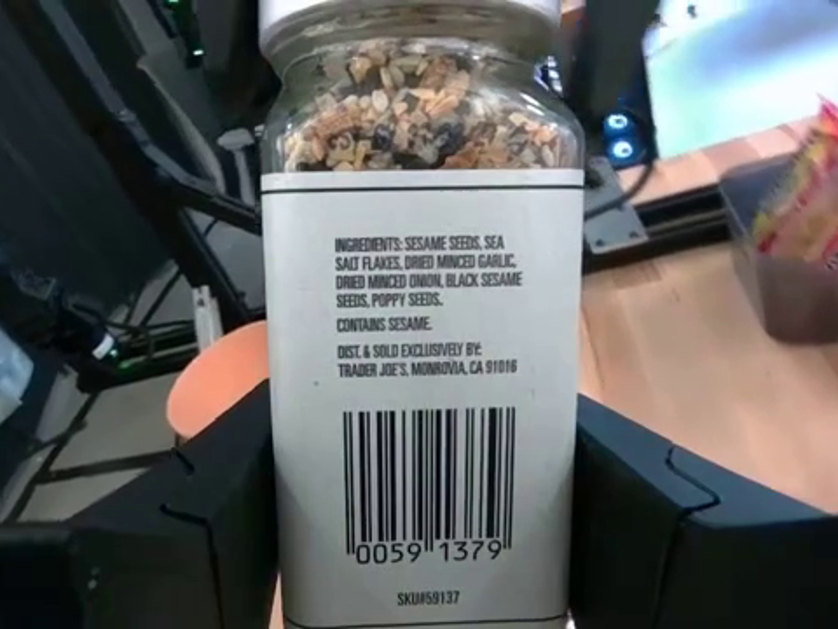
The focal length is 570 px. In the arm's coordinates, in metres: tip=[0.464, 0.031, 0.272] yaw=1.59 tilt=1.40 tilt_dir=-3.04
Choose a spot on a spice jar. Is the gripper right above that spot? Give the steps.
Spice jar: at (423, 142)
Where the gripper would land: (418, 406)
Error right in the image ≈ 0.020 m
Error up in the image ≈ -0.012 m, ignoring height (the point only appears above the landing spot because of the viewpoint)
Image right, in the arm's axes = (cos(yaw), sin(yaw)) = (cos(1.59), sin(1.59)) = (-0.019, 1.000)
Image up, in the arm's axes = (-sin(yaw), cos(yaw)) = (-1.000, -0.019)
Move = error right × image right + error up × image up = 0.020 × (-0.019, 1.000) + (-0.012) × (-1.000, -0.019) = (0.012, 0.020) m
Target = tip + move = (0.464, 0.031) + (0.012, 0.020) = (0.476, 0.051) m
Distance to move = √(0.012² + 0.020²) = 0.023 m
Lined up (within 0.02 m)? 0.023 ≥ 0.02, so no
